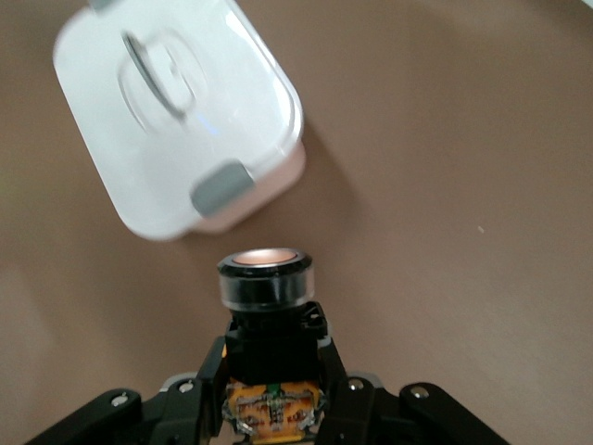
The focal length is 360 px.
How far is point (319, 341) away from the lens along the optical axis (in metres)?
0.142

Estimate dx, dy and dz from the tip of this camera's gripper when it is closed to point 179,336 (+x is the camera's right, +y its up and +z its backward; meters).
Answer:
(-0.162, -0.102, -0.353)

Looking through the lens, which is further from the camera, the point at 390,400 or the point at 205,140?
the point at 205,140

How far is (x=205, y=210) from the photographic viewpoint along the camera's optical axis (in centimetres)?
37.2

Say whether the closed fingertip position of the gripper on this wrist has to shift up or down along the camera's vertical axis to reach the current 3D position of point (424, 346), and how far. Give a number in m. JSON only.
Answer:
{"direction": "down", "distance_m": 0.090}

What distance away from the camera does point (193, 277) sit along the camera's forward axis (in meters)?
0.528

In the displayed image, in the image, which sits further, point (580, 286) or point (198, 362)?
point (198, 362)

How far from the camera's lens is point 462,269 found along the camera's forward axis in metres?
0.442

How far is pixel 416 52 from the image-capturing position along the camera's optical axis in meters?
0.506

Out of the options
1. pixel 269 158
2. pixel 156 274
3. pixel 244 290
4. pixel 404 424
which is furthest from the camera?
pixel 156 274

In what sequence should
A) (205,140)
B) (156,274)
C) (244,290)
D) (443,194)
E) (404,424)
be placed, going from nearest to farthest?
(404,424) < (244,290) < (205,140) < (443,194) < (156,274)

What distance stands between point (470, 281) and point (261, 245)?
27.6cm

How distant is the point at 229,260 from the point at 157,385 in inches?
18.10

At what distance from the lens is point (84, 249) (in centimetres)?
58.4

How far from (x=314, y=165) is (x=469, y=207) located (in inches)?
8.35

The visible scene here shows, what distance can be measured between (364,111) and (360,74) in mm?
59

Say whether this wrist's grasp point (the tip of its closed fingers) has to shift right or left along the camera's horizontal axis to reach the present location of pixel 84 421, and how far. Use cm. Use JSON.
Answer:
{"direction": "left", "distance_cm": 4.8}

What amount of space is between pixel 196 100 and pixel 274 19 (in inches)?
10.44

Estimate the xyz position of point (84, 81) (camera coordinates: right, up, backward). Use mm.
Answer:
(-276, 184, -458)

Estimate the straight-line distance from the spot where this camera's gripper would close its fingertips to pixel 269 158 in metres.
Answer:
0.240

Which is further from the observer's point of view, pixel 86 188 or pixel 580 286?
pixel 86 188

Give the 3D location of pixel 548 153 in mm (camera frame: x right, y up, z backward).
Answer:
(310, 88, -441)

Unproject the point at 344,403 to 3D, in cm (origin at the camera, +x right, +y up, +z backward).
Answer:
(1.3, -5.3, -10.5)

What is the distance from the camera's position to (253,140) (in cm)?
37.3

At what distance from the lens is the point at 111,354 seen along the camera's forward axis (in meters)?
0.538

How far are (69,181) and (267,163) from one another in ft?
1.452

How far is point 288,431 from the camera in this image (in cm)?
12.6
